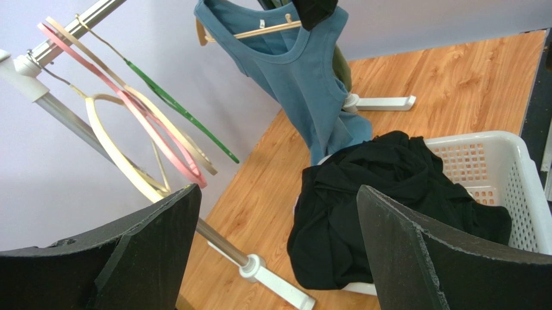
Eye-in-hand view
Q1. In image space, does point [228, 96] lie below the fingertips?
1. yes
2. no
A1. 2

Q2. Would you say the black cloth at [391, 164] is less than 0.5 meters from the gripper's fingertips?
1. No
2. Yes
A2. 2

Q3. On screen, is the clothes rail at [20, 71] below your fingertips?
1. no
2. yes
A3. 1

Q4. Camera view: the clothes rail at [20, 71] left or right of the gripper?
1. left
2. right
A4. 1

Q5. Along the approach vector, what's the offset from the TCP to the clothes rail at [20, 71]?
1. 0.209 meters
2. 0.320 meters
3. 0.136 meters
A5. 1

